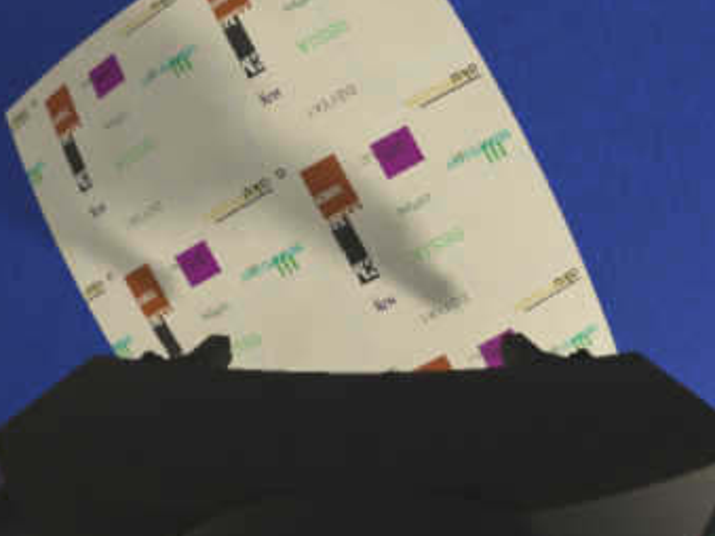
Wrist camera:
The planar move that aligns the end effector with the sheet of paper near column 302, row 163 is 1.0 inches to the left and 2.7 inches up.
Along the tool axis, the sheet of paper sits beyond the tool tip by 0.9 inches.
